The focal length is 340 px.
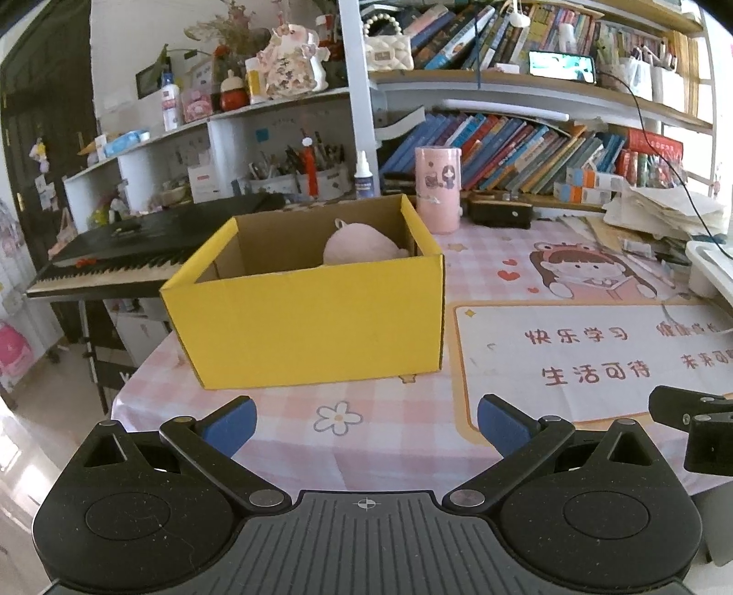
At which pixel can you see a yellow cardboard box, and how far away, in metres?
(316, 321), 0.273 metres

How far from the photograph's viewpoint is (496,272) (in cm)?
47.4

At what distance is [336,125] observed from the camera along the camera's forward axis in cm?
89.1

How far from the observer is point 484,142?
68.7cm

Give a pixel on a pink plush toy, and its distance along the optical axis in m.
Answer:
(358, 245), 0.380 m

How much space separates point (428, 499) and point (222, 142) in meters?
0.976

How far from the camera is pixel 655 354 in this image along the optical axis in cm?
28.4

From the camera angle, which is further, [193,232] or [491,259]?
[193,232]

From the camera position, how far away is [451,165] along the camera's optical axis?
21.85 inches

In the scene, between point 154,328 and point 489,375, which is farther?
point 154,328

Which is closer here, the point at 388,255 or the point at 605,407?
the point at 605,407

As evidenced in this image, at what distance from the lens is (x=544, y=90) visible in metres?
0.609

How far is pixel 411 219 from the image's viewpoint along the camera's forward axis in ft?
1.207

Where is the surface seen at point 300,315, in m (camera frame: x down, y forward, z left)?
(0.000, 0.269, 0.054)

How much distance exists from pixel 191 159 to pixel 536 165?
3.595 ft

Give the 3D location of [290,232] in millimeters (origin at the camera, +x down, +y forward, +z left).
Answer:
(-110, 440, 104)

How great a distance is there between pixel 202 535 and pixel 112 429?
0.175 feet

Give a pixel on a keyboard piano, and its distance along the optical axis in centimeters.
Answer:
[138, 252], 68.1 centimeters

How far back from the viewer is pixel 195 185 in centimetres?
86.4
